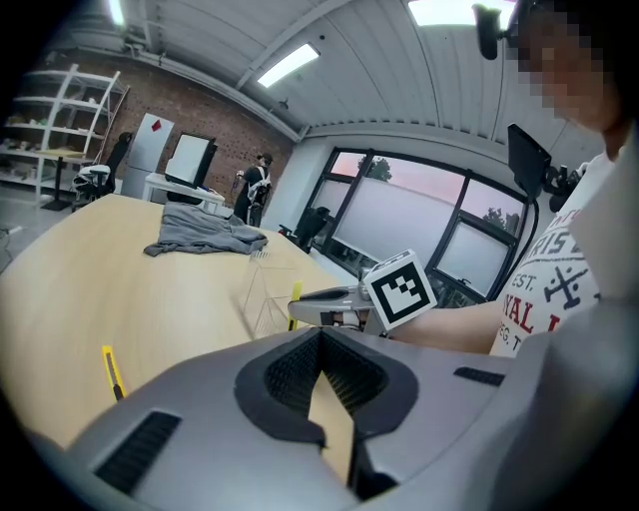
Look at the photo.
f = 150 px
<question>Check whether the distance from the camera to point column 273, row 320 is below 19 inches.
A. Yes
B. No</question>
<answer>A</answer>
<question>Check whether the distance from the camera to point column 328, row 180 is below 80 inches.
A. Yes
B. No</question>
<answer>B</answer>
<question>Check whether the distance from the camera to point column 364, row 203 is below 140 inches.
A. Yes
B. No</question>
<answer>A</answer>
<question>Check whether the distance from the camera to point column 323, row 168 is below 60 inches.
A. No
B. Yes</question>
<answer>A</answer>
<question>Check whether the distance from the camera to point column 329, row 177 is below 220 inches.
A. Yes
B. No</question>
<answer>A</answer>
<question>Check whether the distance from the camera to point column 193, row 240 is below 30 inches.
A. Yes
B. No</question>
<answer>A</answer>
